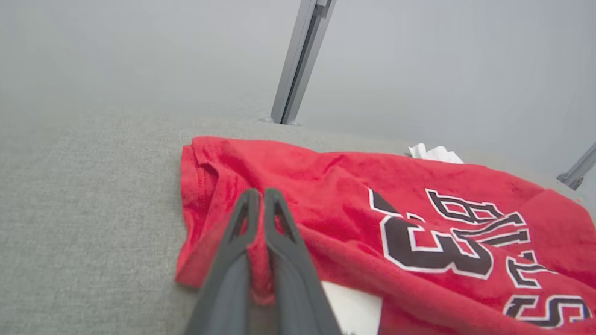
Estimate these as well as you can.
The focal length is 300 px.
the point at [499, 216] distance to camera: 0.273 m.
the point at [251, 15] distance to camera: 0.561 m.
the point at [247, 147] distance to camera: 0.237 m.
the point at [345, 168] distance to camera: 0.266 m.
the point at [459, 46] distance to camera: 0.708 m.
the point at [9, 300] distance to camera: 0.122 m.
